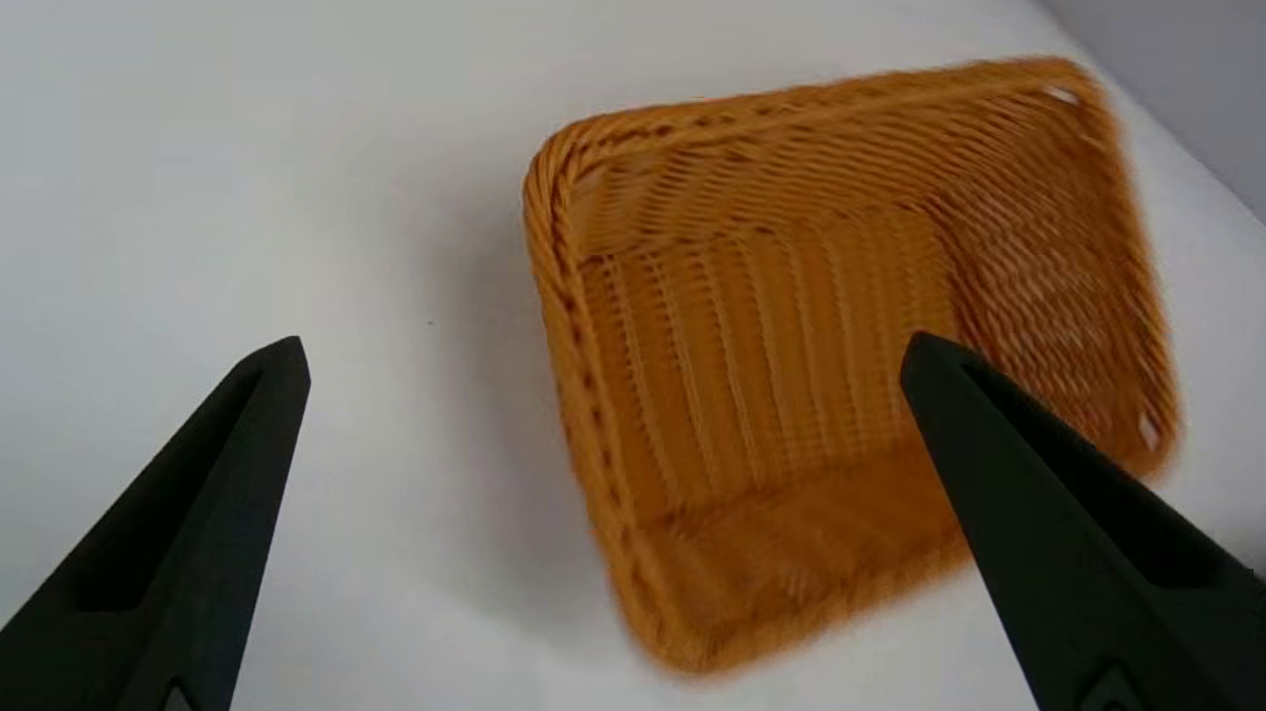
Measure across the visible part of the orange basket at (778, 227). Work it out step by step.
Actual size ≈ 19.5 cm
Edge pixels: (796, 88), (913, 585)
Size in the image = √((913 - 796)² + (585 - 88)²) = 511 px
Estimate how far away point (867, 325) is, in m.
0.386
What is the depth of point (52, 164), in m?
0.276
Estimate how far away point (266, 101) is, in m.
0.302
